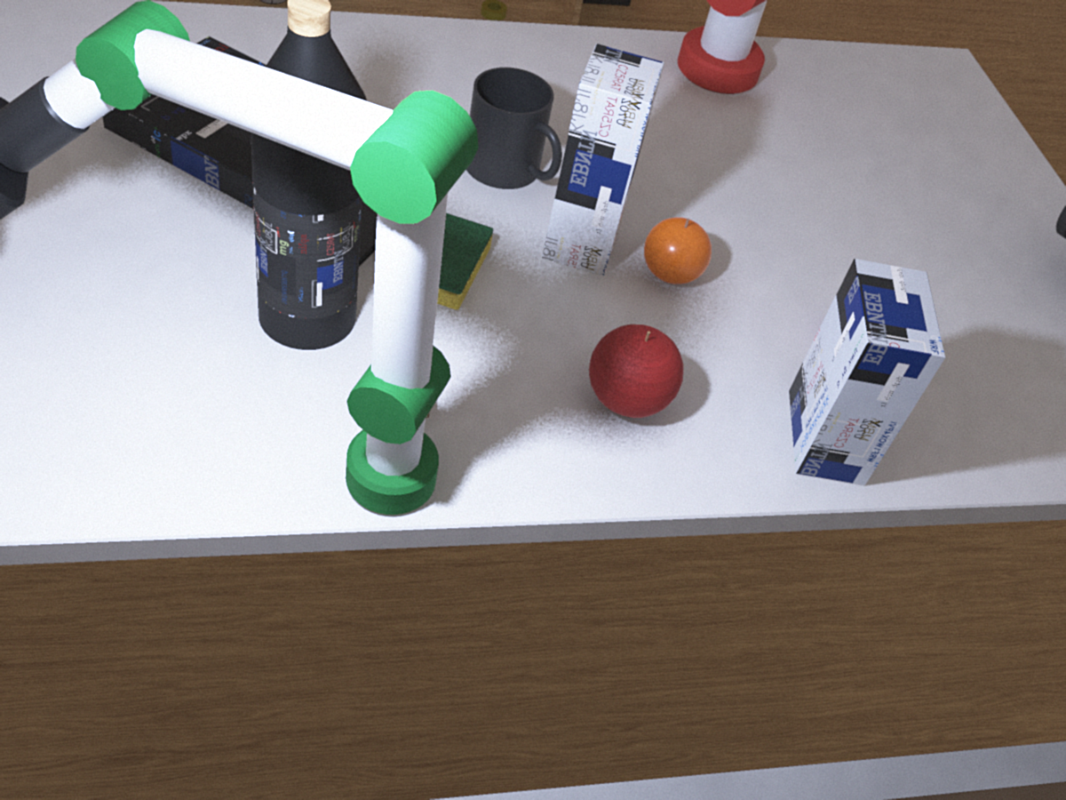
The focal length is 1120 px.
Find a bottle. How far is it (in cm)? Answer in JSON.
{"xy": [306, 205], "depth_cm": 87.2}
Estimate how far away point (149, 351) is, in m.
0.966
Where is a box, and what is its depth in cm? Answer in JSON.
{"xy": [600, 156], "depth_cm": 102.0}
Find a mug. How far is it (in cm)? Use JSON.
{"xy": [513, 132], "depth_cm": 113.4}
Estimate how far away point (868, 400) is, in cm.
91.0
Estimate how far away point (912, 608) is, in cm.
196.0
